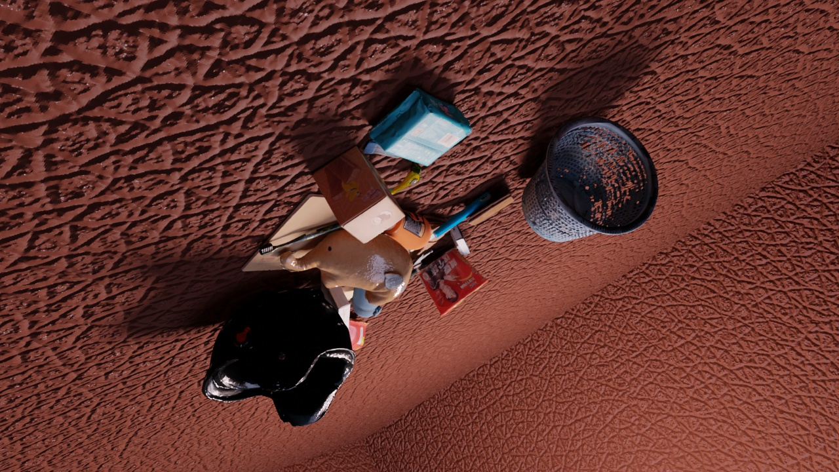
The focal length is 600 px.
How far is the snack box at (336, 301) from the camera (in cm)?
121.8
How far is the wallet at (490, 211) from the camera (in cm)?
122.3
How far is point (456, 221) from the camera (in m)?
1.161
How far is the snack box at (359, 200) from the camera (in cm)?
86.3
